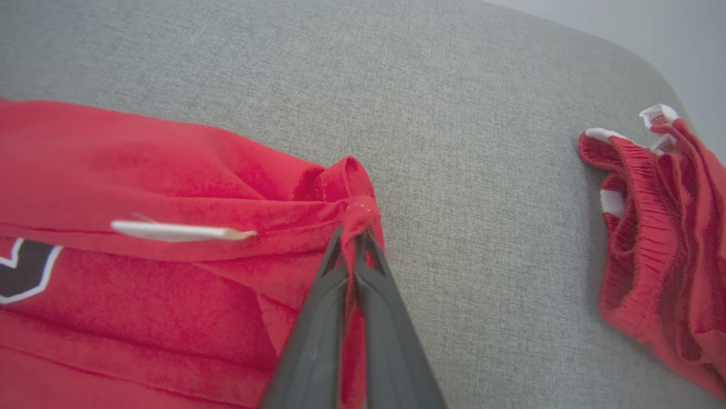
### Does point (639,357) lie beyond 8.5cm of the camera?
yes

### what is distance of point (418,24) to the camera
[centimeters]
21.7cm

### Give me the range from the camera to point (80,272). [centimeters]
11.1cm

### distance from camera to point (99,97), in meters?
0.145m

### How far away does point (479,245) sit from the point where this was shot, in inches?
5.7in

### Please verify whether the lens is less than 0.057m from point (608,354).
no

